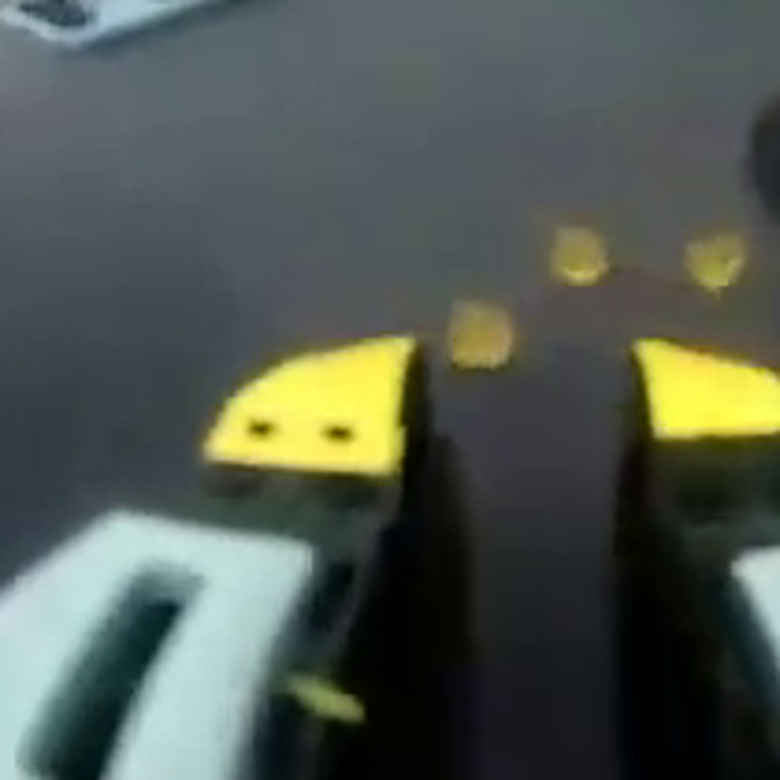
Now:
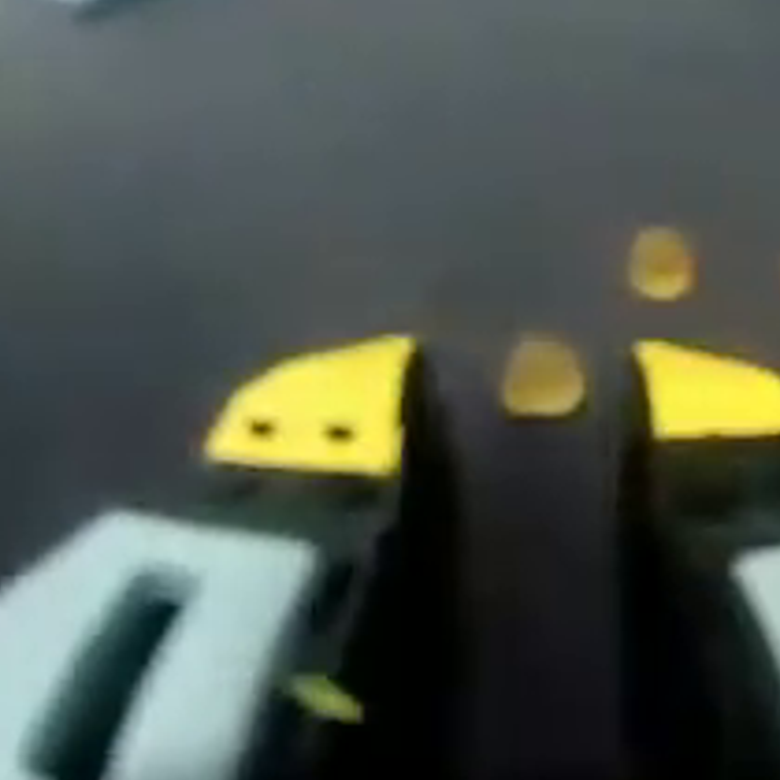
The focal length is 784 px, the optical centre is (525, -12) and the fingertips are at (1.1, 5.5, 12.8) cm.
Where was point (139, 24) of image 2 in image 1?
[121, 64]
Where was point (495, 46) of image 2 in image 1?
[441, 88]
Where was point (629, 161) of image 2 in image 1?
[563, 185]
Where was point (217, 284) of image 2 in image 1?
[205, 290]
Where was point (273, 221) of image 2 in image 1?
[250, 237]
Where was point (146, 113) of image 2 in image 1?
[134, 143]
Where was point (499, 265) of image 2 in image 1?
[446, 269]
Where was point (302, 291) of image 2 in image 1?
[278, 302]
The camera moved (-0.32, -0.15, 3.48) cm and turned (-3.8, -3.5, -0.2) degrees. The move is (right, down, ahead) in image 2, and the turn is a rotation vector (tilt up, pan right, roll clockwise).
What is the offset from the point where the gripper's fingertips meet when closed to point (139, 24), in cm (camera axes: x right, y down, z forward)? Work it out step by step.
Match in image 1: (121, 64)
Lens distortion: too large to triangulate
Estimated depth ≈ 29.1 cm
Right of the camera ≈ -15.7 cm
Down from the camera ≈ 1.5 cm
Offset = (right, down, depth) − fingertips = (-15.7, 1.5, 29.1) − (1.1, 5.5, 12.8) = (-16.8, -4.0, 16.3) cm
Between the fingers? no
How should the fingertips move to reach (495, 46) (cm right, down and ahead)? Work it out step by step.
Match in image 1: (441, 88)
Lens distortion: too large to triangulate
Estimated depth ≈ 28.1 cm
Right of the camera = (x − centre x) × depth ÷ focal length = (495 − 525) × 28.1 ÷ 784 = -1.1 cm
Down from the camera = (y − centre y) × depth ÷ focal length = (46 − (-12)) × 28.1 ÷ 784 = 2.1 cm
Offset = (right, down, depth) − fingertips = (-1.1, 2.1, 28.1) − (1.1, 5.5, 12.8) = (-2.2, -3.4, 15.3) cm
Between the fingers? no
